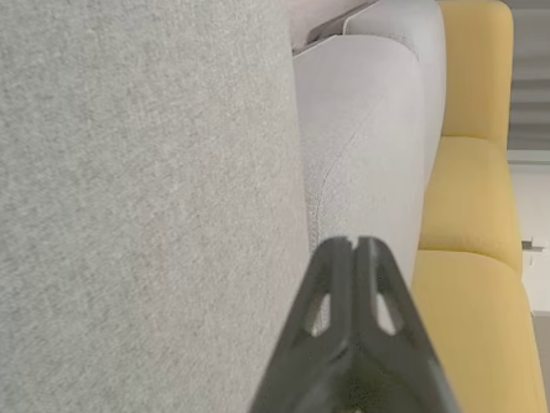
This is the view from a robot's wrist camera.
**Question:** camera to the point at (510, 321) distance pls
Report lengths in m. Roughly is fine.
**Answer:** 1.42 metres.

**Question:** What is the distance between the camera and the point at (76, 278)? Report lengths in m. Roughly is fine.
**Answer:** 0.17 metres.

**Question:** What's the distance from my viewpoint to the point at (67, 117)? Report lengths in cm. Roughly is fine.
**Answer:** 17 centimetres.

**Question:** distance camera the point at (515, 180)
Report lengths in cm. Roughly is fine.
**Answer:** 315 centimetres.

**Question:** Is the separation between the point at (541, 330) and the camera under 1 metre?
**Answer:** No.

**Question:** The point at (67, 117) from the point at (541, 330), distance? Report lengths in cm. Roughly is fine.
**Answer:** 197 centimetres.

